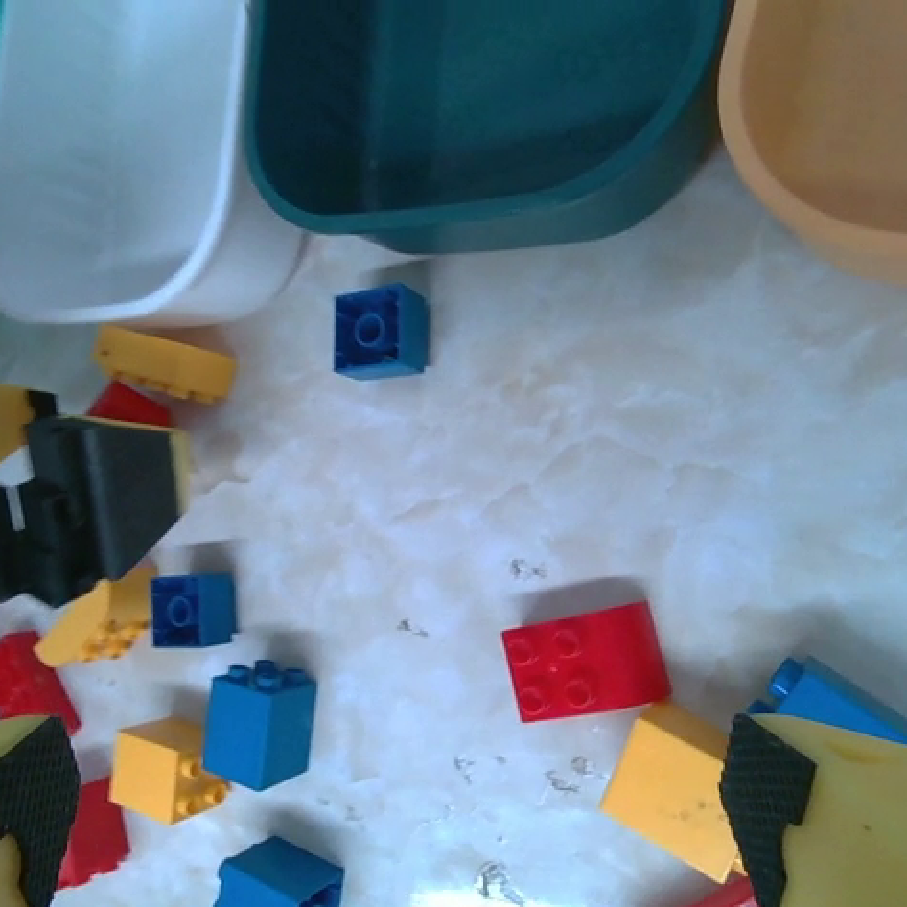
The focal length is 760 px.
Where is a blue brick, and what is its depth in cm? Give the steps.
Position in the image: (257, 723)
Opposite edges: (208, 719), (311, 729)
Apparent size = √((311 − 208)² + (729 − 719)²) = 103 px
True size ≈ 4.2 cm
Depth = focal length × true size / apparent size = 760 × 4.2 / 103 = 31.0 cm
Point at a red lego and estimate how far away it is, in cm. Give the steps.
Position in the image: (591, 662)
Opposite edges: (513, 680), (659, 649)
Apparent size = √((659 − 513)² + (680 − 649)²) = 149 px
True size ≈ 4.9 cm
Depth = focal length × true size / apparent size = 760 × 4.9 / 149 = 25.0 cm
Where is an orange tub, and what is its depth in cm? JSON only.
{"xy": [863, 106], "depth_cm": 23.1}
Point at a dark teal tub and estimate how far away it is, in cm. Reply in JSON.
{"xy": [420, 125], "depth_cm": 31.3}
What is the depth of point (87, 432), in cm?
25.5
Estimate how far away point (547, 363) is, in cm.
28.0
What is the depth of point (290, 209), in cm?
26.3
